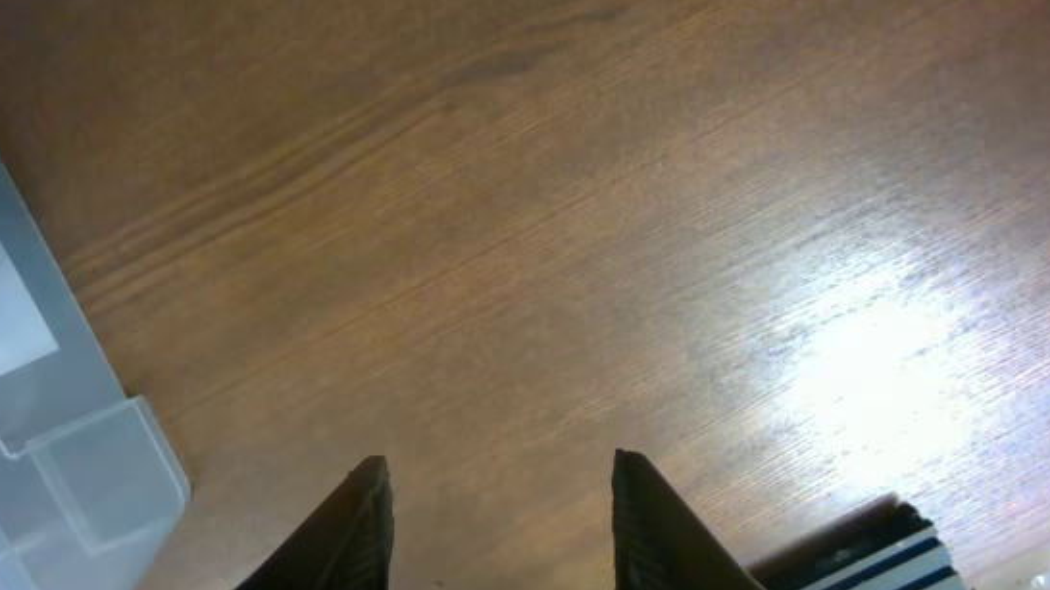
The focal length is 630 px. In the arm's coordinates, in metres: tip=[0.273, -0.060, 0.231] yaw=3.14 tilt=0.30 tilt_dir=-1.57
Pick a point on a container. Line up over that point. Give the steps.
Container: pixel (33, 485)
Spot straight below the gripper: (489, 268)
Error right in the image ≈ -0.258 m
Error up in the image ≈ -0.126 m
Image right, in the arm's axes = (cos(yaw), sin(yaw)) = (cos(3.14), sin(3.14)) = (-1.000, 0.002)
Image up, in the arm's axes = (-sin(yaw), cos(yaw)) = (-0.002, -1.000)
Move = error right * image right + error up * image up = -0.258 * (-1.000, 0.002) + (-0.126) * (-0.002, -1.000) = (0.258, 0.125) m
Target = tip + move = (0.273, -0.060) + (0.258, 0.125) = (0.531, 0.065) m
Length of the move = sqrt(0.258^2 + 0.125^2) = 0.287 m
Lined up already (within 0.02 m)? 0.287 >= 0.02, so no
